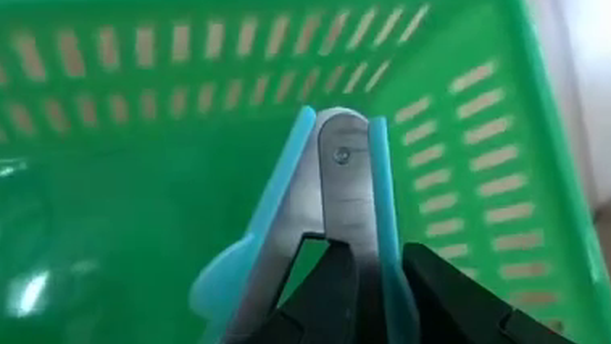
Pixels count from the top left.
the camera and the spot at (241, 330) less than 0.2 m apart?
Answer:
Yes
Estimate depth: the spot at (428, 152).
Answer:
0.150 m
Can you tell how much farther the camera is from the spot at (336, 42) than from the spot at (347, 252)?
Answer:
0.023 m
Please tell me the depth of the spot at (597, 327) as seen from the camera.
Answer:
0.109 m
